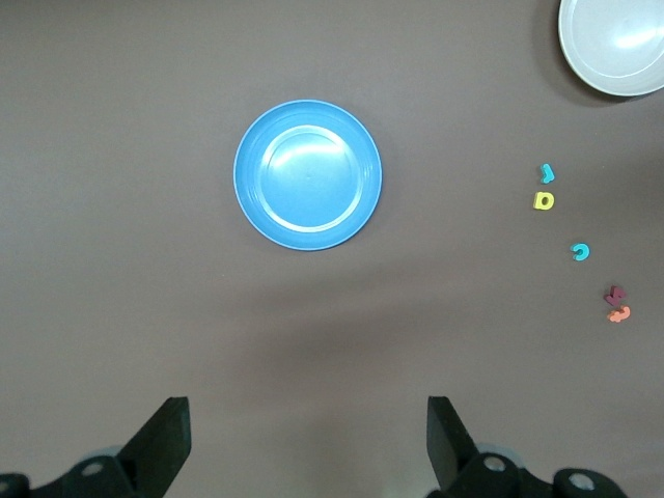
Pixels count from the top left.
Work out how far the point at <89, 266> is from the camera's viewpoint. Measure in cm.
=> Its depth is about 57.6 centimeters.
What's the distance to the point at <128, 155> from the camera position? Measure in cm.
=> I'd say 55.1 centimeters.
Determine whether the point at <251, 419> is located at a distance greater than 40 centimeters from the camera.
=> yes
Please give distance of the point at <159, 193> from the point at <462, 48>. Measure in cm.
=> The distance is about 45.7 centimeters.
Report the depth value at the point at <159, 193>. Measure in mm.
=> That's 560 millimeters.
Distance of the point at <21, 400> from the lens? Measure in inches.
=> Around 24.0 inches.
